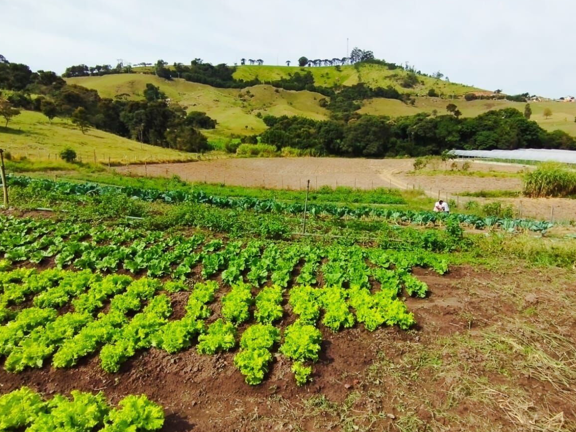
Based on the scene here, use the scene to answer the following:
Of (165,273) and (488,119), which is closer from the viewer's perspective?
(165,273)

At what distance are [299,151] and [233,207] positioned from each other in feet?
182

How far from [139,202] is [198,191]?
6.47 m

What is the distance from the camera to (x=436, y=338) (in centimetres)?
654

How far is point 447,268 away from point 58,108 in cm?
8751

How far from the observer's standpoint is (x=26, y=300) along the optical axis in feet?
26.1

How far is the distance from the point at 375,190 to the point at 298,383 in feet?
89.0

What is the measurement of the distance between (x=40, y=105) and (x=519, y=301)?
8963cm

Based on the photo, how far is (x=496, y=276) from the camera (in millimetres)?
9243

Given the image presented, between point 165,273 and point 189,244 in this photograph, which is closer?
point 165,273

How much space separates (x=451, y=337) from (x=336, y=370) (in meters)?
2.36

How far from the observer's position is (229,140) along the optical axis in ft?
253

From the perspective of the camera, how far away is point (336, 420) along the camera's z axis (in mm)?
4865

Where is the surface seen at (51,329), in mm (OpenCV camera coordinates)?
(-4306, 2049, 6522)

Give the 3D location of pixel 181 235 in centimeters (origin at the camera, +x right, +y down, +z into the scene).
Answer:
(-366, 63, 1205)

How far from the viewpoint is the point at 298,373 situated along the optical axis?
5520mm

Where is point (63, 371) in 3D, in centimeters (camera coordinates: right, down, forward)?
(-364, 250, 584)

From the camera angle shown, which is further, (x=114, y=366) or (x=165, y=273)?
(x=165, y=273)

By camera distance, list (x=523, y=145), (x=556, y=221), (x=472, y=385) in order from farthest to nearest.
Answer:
(x=523, y=145) > (x=556, y=221) > (x=472, y=385)

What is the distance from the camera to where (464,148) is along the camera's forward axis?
6597 centimetres

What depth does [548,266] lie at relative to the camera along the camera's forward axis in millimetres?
10013

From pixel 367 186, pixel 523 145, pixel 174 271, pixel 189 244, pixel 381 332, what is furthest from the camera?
pixel 523 145

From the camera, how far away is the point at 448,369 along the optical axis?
568 cm
